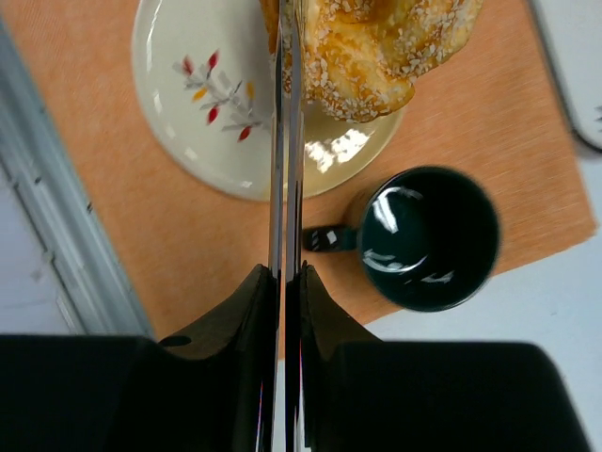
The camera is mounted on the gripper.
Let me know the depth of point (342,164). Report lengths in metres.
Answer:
I'd say 0.288 metres.
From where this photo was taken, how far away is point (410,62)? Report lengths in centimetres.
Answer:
The camera is 18.2 centimetres from point (410,62).
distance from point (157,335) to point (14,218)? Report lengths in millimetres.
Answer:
Approximately 145 millimetres.
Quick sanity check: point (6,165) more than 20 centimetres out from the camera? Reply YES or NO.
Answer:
YES
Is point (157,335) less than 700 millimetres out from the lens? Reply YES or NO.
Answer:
YES
